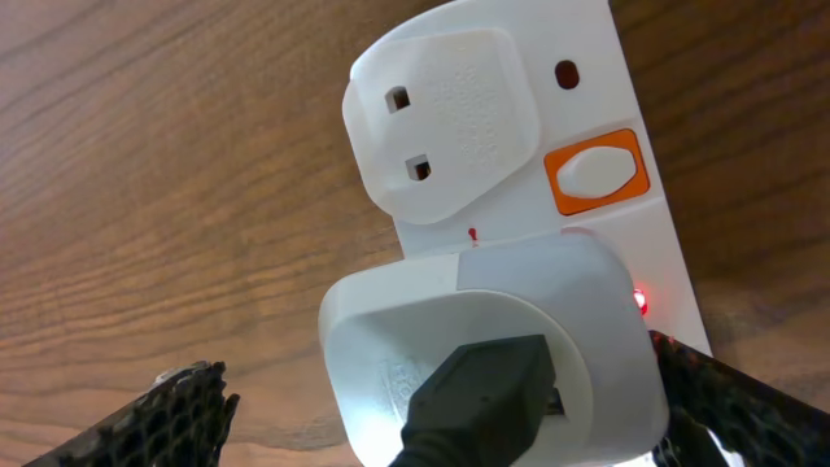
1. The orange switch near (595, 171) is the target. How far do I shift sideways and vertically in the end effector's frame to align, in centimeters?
4.2 cm to the right; 4.4 cm up.
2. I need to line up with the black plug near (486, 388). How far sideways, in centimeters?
1.0 cm to the right.
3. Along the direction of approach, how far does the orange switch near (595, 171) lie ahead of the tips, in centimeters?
2.2 cm.
